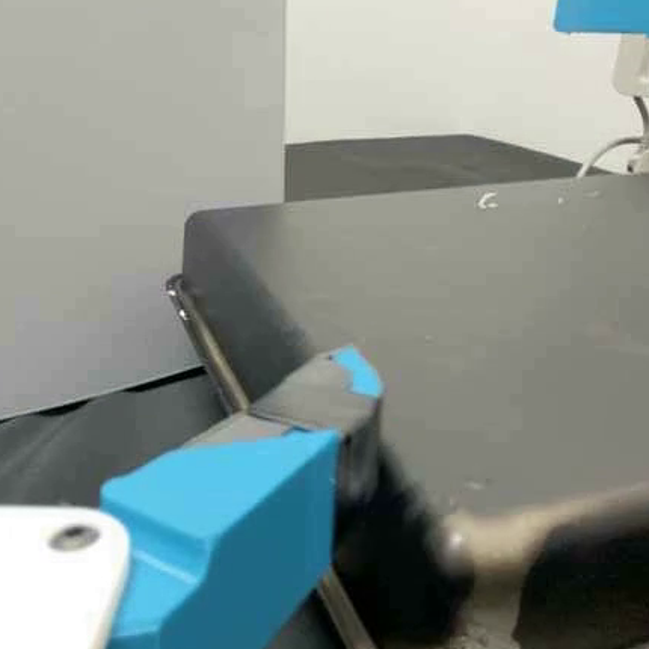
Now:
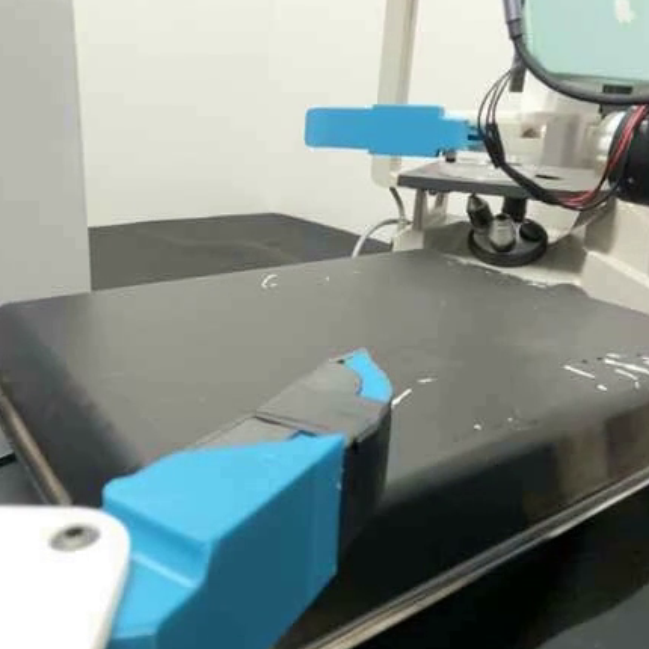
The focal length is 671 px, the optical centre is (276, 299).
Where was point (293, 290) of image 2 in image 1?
[517, 213]
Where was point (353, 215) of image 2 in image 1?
[570, 140]
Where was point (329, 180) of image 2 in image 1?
[542, 96]
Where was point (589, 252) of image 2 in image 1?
out of view
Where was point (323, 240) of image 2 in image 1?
[530, 167]
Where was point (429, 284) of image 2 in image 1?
out of view
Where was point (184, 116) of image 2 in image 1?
[382, 26]
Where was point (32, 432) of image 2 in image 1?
[223, 348]
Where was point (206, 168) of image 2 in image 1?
[400, 84]
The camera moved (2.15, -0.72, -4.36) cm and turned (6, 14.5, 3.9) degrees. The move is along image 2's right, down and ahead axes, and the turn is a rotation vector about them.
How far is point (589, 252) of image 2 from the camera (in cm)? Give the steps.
Same point in image 1: out of view, so can't triangulate
Depth ≈ 60.8 cm
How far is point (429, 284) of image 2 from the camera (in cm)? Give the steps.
Same point in image 1: out of view, so can't triangulate
Depth ≈ 46.9 cm
